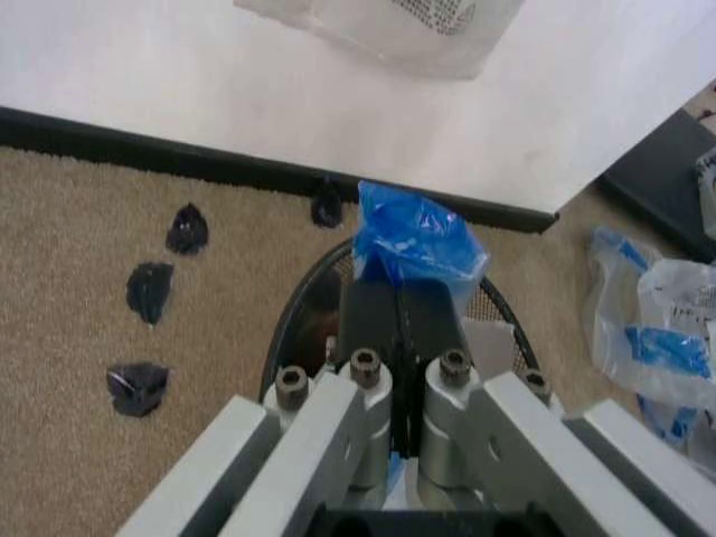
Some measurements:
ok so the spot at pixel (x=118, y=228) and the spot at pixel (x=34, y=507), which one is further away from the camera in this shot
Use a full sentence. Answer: Of the spot at pixel (x=118, y=228) and the spot at pixel (x=34, y=507), the one sitting further away is the spot at pixel (x=118, y=228).
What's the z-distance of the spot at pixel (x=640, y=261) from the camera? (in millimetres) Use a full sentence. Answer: From the lens, the spot at pixel (x=640, y=261) is about 739 mm away.
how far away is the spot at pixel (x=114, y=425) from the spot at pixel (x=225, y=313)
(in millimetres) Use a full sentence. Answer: The direct distance between the spot at pixel (x=225, y=313) and the spot at pixel (x=114, y=425) works out to 151 mm.
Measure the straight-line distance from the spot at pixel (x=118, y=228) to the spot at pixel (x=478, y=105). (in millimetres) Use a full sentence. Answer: Measured point to point, the spot at pixel (x=118, y=228) and the spot at pixel (x=478, y=105) are 485 mm apart.
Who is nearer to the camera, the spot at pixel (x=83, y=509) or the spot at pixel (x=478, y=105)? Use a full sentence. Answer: Comparing the spot at pixel (x=83, y=509) and the spot at pixel (x=478, y=105), the smaller distance from the camera belongs to the spot at pixel (x=83, y=509).
